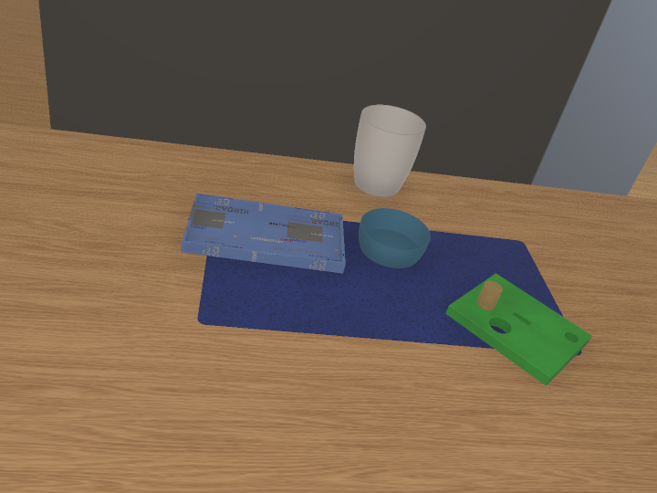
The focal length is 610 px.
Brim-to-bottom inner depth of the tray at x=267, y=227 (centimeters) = 1 centimetre
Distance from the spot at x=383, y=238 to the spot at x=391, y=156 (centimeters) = 13 centimetres
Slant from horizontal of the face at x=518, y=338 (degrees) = 0 deg
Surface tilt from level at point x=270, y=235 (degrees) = 0 deg
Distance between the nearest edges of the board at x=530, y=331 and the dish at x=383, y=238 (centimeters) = 8 centimetres
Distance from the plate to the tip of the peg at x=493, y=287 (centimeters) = 3 centimetres
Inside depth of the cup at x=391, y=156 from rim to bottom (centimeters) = 11 centimetres
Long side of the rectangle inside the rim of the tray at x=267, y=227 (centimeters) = 19 centimetres
